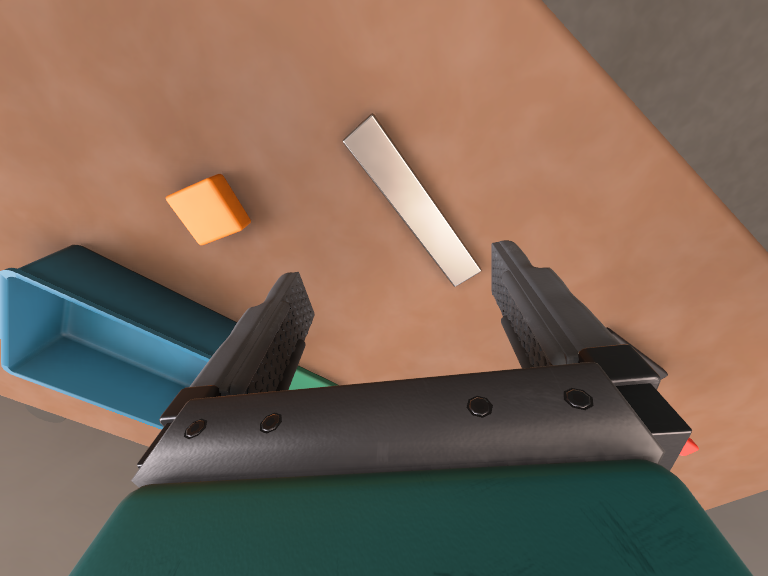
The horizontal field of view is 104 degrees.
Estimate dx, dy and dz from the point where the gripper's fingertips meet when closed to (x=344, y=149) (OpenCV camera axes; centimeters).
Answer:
(-3.7, -10.4, 7.9)

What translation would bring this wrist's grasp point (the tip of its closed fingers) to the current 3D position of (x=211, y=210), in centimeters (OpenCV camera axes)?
(-14.4, -5.9, 8.7)

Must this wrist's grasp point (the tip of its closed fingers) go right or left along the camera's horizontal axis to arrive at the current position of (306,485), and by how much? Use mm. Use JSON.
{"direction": "left", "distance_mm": 19}

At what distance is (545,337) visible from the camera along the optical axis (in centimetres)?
8.4

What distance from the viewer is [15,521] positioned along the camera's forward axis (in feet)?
3.606

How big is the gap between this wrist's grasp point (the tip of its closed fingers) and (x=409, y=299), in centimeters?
15.2

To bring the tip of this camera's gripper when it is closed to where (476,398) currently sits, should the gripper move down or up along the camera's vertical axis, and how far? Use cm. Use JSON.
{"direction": "down", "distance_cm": 2.5}

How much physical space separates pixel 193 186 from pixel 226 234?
0.137ft

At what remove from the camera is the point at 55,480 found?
1222mm

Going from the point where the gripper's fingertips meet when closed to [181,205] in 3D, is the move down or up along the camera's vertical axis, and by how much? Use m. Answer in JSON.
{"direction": "up", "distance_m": 0.063}

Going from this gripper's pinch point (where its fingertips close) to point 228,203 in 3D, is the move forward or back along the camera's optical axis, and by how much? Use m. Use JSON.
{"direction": "forward", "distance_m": 0.087}

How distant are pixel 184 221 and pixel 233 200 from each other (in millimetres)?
43

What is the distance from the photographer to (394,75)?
206 millimetres

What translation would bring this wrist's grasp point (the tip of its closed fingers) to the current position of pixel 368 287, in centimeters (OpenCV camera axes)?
(-2.1, 0.3, 14.5)

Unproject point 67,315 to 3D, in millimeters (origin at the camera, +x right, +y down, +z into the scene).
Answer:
(-348, 30, 329)

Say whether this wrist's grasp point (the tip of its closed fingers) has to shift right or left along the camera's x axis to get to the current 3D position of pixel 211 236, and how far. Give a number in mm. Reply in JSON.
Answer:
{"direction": "left", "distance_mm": 151}

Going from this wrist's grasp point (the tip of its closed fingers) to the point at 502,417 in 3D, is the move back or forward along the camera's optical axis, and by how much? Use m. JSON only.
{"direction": "back", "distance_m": 0.098}

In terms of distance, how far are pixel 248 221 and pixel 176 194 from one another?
5.4 cm

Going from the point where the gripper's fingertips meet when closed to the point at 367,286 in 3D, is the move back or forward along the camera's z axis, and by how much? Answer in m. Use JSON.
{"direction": "forward", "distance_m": 0.144}

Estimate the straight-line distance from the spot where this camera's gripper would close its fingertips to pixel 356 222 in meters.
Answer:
0.126
